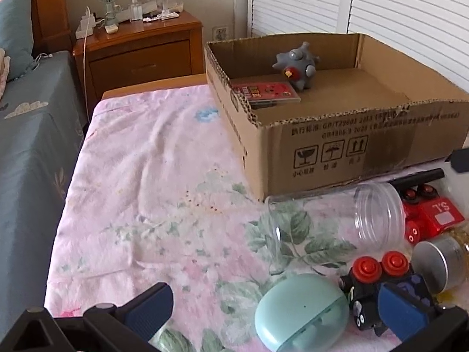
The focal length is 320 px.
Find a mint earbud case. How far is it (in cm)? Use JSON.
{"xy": [301, 321], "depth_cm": 17.6}
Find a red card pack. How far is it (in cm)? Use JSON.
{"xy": [269, 91], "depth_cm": 36.5}
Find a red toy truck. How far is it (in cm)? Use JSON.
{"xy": [429, 216], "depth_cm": 23.0}
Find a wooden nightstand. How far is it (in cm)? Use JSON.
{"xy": [139, 47], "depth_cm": 93.7}
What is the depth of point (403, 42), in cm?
63.6
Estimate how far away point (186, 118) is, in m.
0.37
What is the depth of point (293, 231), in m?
0.25
